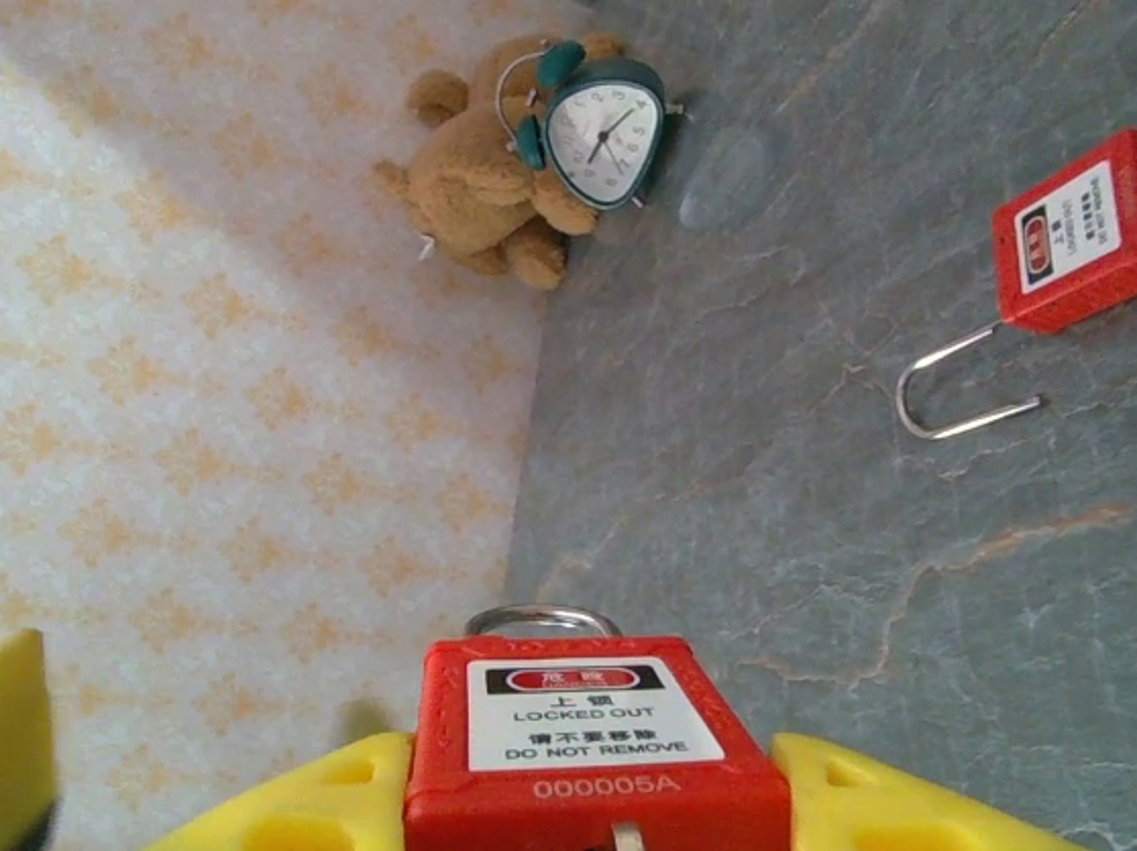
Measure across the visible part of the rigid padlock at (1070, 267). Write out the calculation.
Physical size ~ 4.3 cm
Endpoints: (1013, 200), (1106, 308)
Size in the image = sqrt((1106 - 1013)**2 + (308 - 200)**2) = 143 px
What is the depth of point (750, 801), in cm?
7.4
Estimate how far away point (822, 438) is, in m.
0.340
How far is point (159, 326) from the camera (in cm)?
68.1
